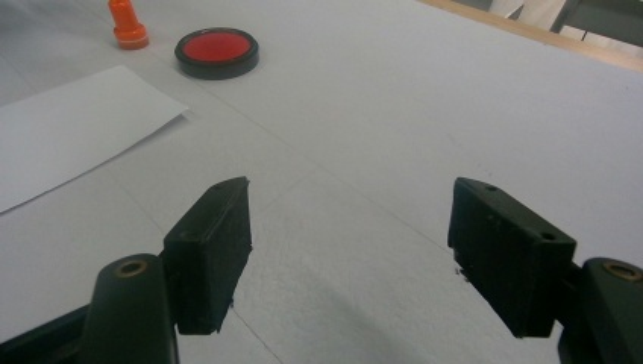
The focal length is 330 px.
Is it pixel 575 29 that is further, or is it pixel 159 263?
pixel 575 29

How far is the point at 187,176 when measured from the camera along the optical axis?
19.3 cm

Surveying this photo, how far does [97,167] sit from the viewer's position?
0.195m

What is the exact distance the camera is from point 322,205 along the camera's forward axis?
183 mm

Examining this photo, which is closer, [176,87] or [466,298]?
[466,298]

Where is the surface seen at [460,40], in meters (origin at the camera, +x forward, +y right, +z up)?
(0.332, 0.141, 0.143)

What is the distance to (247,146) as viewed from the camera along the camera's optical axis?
21.3 cm

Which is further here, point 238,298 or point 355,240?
point 355,240

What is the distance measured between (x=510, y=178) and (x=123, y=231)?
222mm

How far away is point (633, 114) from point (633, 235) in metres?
0.135

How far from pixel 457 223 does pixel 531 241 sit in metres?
0.029

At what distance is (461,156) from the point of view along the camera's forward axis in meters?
0.215

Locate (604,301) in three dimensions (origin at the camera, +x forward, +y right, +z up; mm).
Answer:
(56, 48, -20)

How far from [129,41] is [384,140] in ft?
0.781

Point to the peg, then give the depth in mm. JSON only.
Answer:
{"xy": [128, 25], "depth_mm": 281}

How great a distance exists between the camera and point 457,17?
0.372m

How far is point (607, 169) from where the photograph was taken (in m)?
0.212

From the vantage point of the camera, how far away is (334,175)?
0.652 ft
